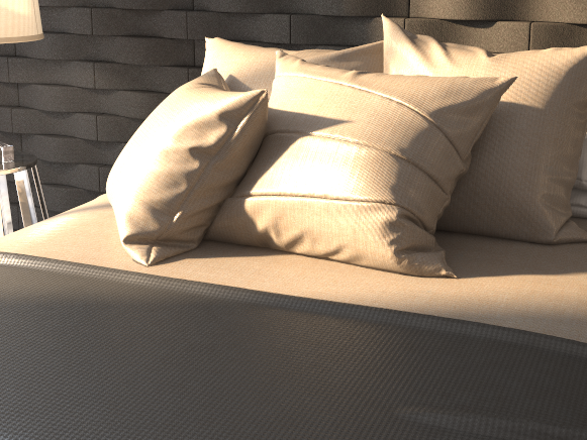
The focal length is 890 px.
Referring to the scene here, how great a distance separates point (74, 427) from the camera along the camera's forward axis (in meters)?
1.27

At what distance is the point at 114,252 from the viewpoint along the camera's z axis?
2036mm

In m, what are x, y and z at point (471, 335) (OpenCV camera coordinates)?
(0.30, 0.20, 1.52)

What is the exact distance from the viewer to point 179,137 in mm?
1995

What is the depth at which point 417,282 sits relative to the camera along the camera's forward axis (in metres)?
1.83

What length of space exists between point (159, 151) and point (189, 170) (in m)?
0.09

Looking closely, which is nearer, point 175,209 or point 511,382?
point 511,382

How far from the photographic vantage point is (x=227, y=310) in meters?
1.64

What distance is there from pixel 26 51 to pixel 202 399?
2.49 meters

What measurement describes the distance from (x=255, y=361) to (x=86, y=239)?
837mm

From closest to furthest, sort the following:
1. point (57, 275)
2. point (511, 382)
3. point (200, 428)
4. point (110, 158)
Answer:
point (200, 428) → point (511, 382) → point (57, 275) → point (110, 158)

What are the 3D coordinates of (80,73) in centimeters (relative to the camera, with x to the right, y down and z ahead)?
(-80, -55, 336)

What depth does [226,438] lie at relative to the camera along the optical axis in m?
1.23

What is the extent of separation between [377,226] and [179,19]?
1.58m

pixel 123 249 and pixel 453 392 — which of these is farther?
pixel 123 249

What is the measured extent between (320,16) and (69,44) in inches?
40.4

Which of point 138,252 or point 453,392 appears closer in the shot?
point 453,392

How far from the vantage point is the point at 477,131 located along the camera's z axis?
6.51ft

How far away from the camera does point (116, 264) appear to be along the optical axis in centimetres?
196

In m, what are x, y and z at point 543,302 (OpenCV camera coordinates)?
(0.49, 0.16, 1.72)

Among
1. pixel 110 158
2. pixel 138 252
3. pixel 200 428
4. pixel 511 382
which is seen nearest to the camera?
pixel 200 428

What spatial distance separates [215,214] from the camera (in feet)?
6.81

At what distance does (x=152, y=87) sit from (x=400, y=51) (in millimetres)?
1273
